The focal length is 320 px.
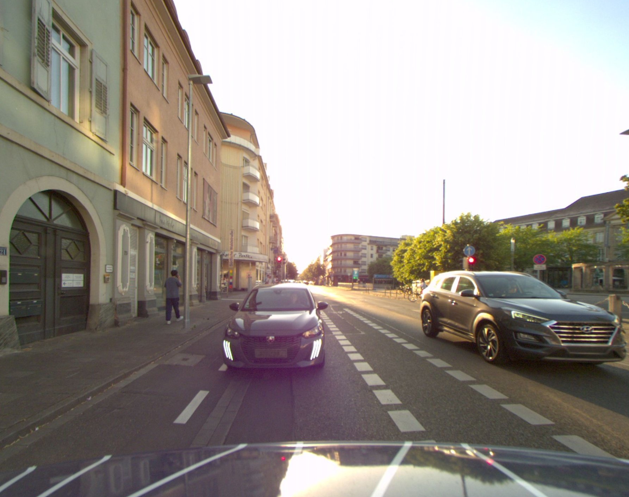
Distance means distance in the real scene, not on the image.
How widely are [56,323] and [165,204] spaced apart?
647 cm

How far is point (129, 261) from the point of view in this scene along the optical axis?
9.87 meters

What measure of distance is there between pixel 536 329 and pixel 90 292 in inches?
381

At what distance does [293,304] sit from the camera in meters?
7.09

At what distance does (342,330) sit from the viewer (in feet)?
33.4

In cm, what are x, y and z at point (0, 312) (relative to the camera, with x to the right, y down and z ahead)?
(-550, 112, 529)

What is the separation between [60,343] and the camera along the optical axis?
6.78 m

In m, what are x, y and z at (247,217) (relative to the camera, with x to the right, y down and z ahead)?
(-7.80, -3.50, 37.73)

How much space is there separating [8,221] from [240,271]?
3198 cm

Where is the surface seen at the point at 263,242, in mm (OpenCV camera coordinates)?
(-7492, -690, 46668)

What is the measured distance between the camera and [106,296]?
27.6 feet

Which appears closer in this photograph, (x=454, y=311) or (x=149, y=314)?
(x=454, y=311)

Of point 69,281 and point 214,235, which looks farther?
point 214,235

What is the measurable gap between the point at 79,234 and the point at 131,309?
309cm

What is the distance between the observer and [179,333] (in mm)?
8701

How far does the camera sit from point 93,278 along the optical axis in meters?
8.01

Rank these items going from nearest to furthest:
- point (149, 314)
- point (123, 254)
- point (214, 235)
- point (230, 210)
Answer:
point (123, 254)
point (149, 314)
point (214, 235)
point (230, 210)

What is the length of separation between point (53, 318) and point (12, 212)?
2.47 meters

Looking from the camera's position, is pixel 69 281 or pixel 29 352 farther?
pixel 69 281

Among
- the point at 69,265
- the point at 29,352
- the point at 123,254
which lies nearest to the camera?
the point at 29,352

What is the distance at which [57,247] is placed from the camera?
7.03 metres

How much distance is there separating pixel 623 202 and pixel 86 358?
24040mm

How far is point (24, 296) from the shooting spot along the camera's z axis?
20.0ft
